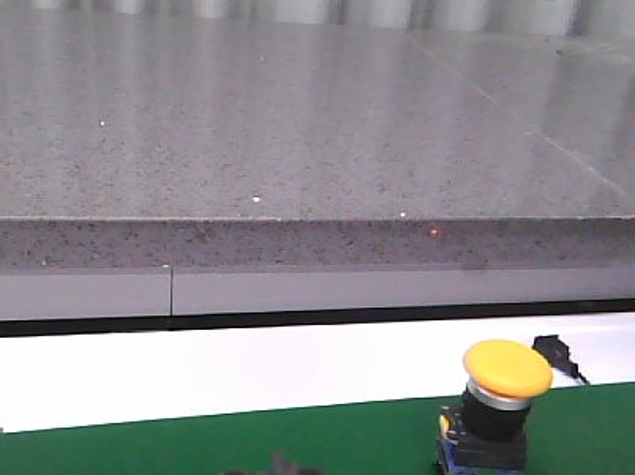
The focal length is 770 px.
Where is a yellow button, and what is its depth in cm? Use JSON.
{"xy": [509, 370], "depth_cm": 33.8}
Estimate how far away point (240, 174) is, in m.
0.615
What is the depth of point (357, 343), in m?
0.600
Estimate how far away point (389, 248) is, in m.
0.583
